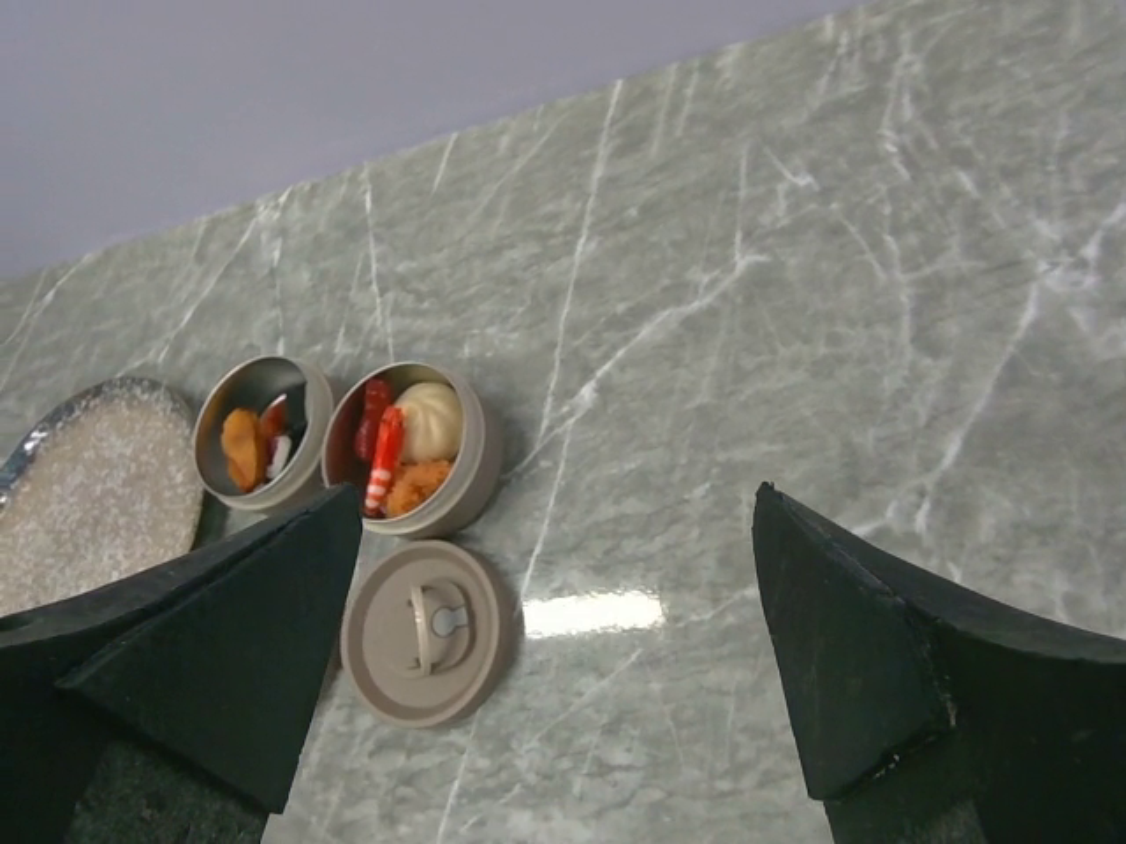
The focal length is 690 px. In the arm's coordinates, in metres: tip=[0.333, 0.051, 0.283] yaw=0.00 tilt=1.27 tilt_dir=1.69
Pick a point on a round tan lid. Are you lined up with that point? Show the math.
Round tan lid: pixel (428, 633)
Going straight down, the gripper lands at: (745, 620)
Gap right in the picture ≈ -0.180 m
Gap up in the picture ≈ -0.007 m
Picture right, in the arm's axes = (cos(yaw), sin(yaw)) = (cos(0.00), sin(0.00)) = (1.000, 0.000)
Picture up, in the arm's axes = (-sin(yaw), cos(yaw)) = (0.000, 1.000)
Move = gap right × picture right + gap up × picture up = -0.180 × (1.000, 0.000) + (-0.007) × (0.000, 1.000) = (-0.180, -0.007) m
Goal = tip + move = (0.333, 0.051) + (-0.180, -0.007) = (0.153, 0.044) m
Distance to move = √((-0.180)² + (-0.007)²) = 0.180 m
Lined up (within 0.02 m)? 0.180 ≥ 0.02, so no
